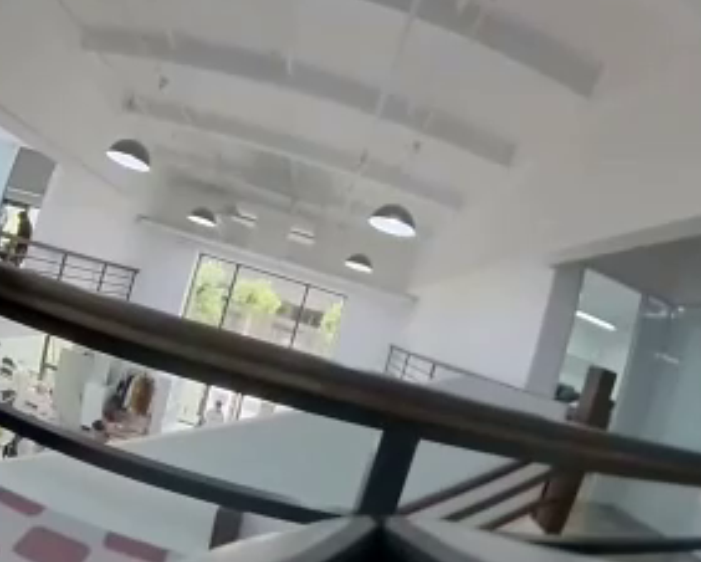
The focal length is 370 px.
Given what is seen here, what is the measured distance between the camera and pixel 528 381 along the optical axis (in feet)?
10.50

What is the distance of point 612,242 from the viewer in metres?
2.39

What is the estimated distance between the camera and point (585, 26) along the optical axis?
7.830 ft

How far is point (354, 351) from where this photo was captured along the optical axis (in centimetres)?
566.1

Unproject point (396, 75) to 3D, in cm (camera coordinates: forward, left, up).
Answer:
(367.8, -45.1, 211.9)

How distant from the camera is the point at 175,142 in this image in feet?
18.34

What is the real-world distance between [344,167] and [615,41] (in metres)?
3.54

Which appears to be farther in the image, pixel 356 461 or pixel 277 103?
pixel 277 103

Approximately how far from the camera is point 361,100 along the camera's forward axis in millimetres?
4092

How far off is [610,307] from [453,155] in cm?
261.2

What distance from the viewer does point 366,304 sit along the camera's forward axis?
5.83m

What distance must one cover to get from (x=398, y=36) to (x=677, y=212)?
106.38 inches

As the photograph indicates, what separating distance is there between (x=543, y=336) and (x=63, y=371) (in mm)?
6924

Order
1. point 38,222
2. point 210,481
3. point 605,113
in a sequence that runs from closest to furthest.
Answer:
point 210,481 → point 605,113 → point 38,222

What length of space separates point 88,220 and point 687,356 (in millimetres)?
8042

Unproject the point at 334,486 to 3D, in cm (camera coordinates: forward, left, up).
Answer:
(185.7, 9.7, -111.5)

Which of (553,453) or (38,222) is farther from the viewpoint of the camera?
(38,222)

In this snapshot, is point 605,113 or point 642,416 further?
point 642,416

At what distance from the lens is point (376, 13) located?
2.99m

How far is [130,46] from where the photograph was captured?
12.559 feet

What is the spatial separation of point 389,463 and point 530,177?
4089 millimetres

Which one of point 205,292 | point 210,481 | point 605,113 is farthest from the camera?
point 205,292

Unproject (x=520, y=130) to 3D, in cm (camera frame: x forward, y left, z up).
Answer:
(381.3, -182.5, 168.3)
